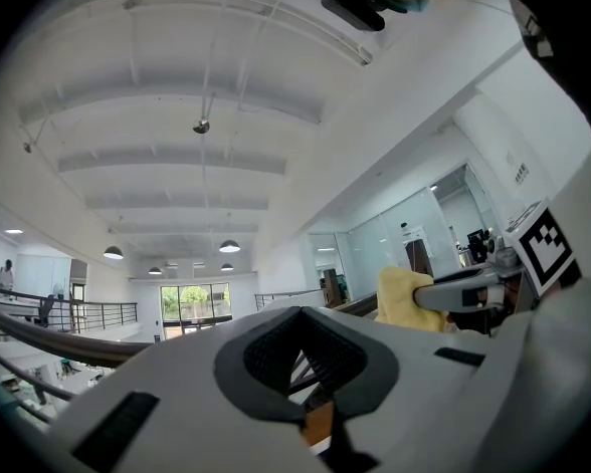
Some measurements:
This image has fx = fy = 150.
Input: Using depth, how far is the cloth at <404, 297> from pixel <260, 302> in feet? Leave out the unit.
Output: 20.4
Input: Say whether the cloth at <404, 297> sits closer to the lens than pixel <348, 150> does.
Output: yep
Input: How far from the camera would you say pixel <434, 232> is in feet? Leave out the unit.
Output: 7.6
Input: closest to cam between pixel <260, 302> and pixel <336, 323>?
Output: pixel <336, 323>
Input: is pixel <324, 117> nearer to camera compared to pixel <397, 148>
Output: nope
